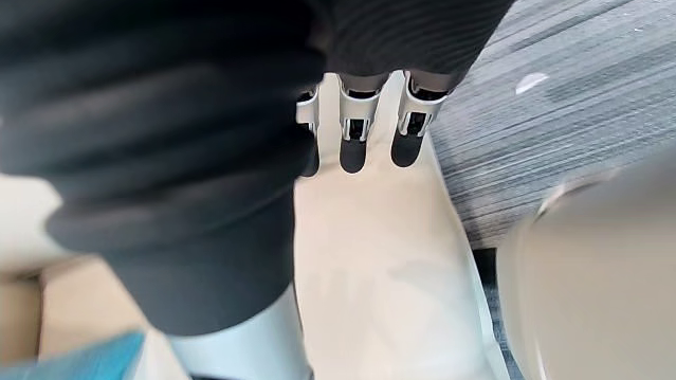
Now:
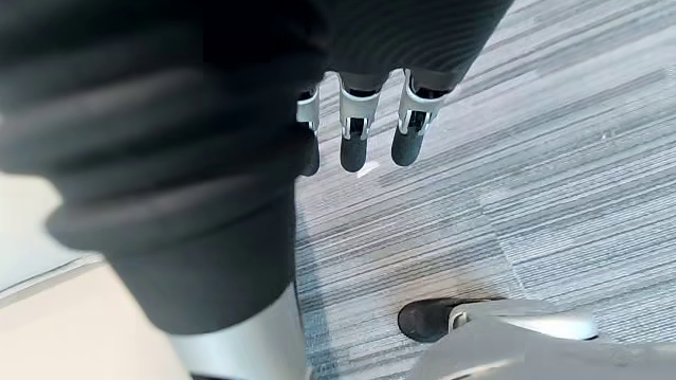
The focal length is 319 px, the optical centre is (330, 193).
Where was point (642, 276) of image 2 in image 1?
out of view
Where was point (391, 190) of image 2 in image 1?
[595, 90]
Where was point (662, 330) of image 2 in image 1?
out of view
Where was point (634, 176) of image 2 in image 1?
out of view
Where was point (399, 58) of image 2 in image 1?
on the gripper
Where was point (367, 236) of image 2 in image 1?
[559, 148]
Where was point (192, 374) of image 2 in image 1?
on the gripper
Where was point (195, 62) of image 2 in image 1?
on the gripper
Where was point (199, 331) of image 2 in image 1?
on the gripper
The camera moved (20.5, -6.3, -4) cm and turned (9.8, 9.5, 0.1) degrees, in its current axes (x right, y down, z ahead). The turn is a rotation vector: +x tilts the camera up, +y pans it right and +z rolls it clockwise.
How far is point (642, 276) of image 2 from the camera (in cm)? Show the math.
Match in image 1: out of view, so can't triangulate
Estimated depth: about 47.5 cm
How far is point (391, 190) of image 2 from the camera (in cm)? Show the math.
Match in image 1: (595, 90)
Lens distortion: small
With the camera's turn undone = (595, 90) rotated by (-9.8, -9.5, -0.1) degrees = (508, 155)
Disparity in x = 508 - 391 = 117 px
Pixels from centre = 508 - 330 = 178 px
Depth = (focal length * move right - pixels from centre * move ahead) / disparity = (319 * 20.5 - 178 * (-4)) / 117 = (6539.5 - (-712)) / 117 = 7251.5 / 117 = 62.0 cm
